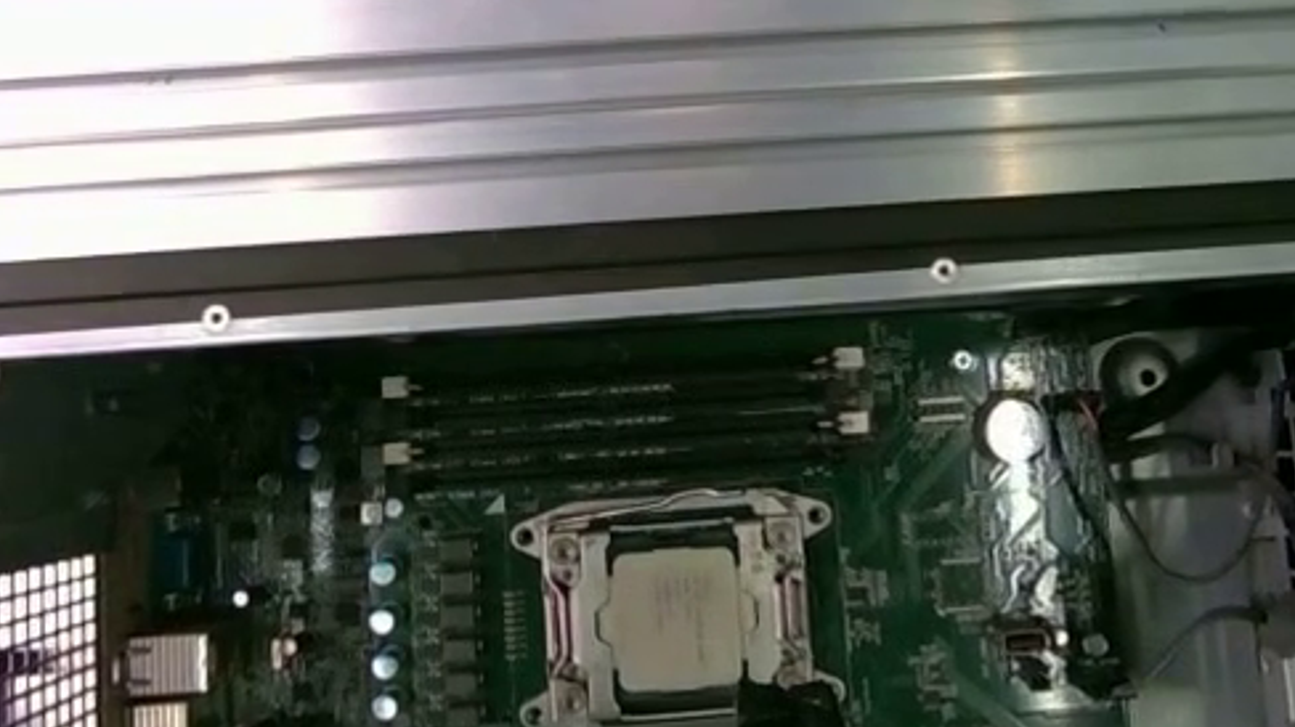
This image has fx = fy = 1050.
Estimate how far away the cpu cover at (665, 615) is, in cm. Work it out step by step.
Actual size: about 8.3 cm
Opposite edges: (544, 622), (807, 607)
Apparent size = sqrt((807 - 544)^2 + (622 - 607)^2) = 263 px
Distance = focal length * actual size / apparent size = 1050 * 8.3 / 263 = 33.1 cm
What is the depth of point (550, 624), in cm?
33.0
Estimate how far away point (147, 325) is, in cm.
19.5
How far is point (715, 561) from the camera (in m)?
0.331
